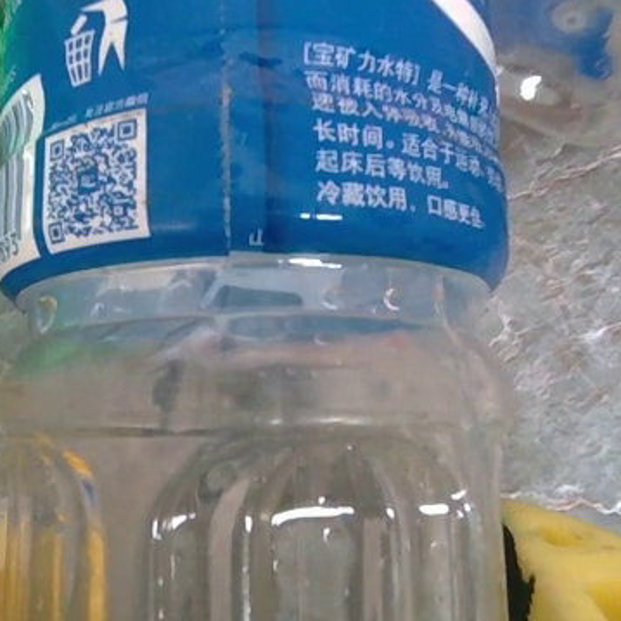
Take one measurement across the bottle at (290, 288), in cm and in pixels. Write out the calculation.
Physical size ≈ 5.2 cm
Edges: (2, 288), (490, 288)
Apparent size = 490 - 2 = 488 px
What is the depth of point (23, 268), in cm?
6.6
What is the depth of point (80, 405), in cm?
6.1
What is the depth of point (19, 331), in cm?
11.8
